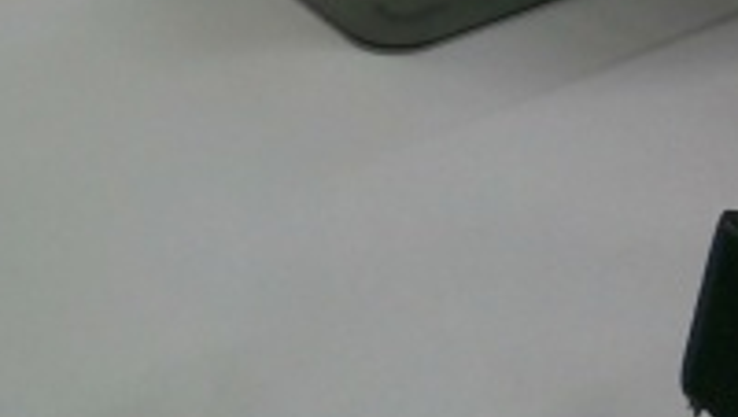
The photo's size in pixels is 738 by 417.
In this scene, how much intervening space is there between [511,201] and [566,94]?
56 millimetres

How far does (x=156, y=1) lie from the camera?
31.8cm

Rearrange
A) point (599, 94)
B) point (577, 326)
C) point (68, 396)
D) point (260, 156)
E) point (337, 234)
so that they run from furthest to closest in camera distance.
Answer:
point (599, 94) → point (260, 156) → point (337, 234) → point (577, 326) → point (68, 396)

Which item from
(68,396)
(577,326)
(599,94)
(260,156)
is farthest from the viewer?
(599,94)

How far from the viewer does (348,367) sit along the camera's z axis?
185 mm

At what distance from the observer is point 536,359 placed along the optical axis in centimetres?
18.8

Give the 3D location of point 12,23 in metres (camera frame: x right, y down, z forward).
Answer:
(-0.145, -0.076, 0.307)

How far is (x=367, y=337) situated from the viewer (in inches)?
7.52

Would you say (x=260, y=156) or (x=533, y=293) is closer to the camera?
(x=533, y=293)

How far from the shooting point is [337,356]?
0.613 feet

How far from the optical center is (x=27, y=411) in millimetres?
171

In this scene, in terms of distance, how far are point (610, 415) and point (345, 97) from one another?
132 millimetres

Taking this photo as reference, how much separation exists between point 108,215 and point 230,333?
0.192 ft

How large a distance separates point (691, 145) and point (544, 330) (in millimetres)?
86

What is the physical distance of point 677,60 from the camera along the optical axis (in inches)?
11.05

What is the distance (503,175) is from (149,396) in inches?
4.62

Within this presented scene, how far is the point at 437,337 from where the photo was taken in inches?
7.55

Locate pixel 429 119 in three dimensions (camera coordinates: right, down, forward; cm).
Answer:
(1.8, -2.7, 25.6)

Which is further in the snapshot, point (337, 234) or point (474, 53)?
point (474, 53)

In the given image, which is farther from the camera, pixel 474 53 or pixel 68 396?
pixel 474 53

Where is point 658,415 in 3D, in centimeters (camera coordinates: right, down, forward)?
(5.8, 4.3, 17.9)

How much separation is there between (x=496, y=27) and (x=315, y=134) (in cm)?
8.8

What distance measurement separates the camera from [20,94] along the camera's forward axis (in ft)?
0.88
